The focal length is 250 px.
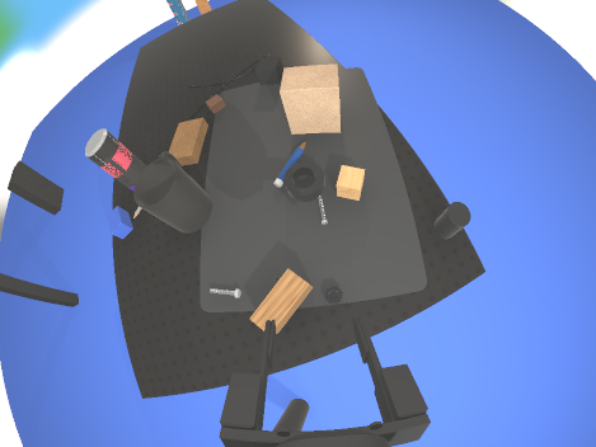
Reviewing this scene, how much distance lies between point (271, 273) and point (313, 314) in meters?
0.07

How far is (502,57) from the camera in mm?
1399

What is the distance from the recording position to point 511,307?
83.4 cm

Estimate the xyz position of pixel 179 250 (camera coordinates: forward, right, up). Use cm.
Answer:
(34.2, -17.5, -4.1)

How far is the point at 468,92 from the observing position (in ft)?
4.24

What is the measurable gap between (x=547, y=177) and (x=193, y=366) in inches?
75.17

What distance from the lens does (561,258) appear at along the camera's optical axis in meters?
0.83

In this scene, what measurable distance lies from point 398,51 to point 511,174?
4.106ft

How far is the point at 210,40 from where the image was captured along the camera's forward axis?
0.57 metres

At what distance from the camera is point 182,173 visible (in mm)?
284

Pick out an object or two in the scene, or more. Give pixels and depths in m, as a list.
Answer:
- box [311, 98]: 0.303 m
- bolt [226, 292]: 0.300 m
- marker [289, 164]: 0.346 m
- cylinder [451, 220]: 0.243 m
- block [282, 301]: 0.258 m
- cube [350, 182]: 0.300 m

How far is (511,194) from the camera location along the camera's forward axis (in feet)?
3.32

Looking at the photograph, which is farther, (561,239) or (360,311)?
(561,239)

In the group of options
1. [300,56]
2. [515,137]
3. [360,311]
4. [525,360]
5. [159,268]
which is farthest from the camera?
[515,137]

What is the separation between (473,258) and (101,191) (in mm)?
2190

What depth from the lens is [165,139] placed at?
0.43m

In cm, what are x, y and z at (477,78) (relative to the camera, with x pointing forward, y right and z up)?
(133.2, 136.1, 111.2)

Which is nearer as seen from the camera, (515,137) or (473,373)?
(473,373)
